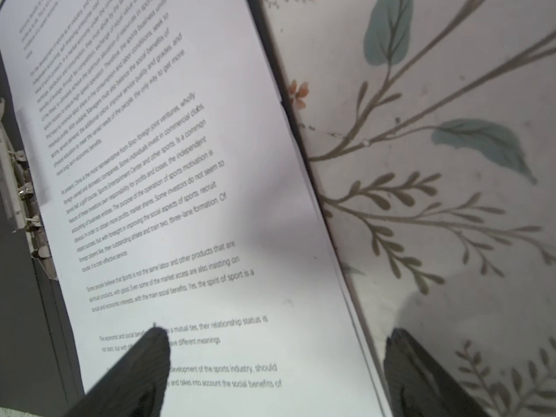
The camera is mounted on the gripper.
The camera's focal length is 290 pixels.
Query: Which way would a fan aimed from the metal clip at (11, 178) at the files at (179, 152) push the air, right or left as seen by the camera?
Result: right
Query: When swapping the files at (179, 152) and the metal clip at (11, 178), which object travels toward the left of the frame: the files at (179, 152) or the metal clip at (11, 178)?
Result: the files
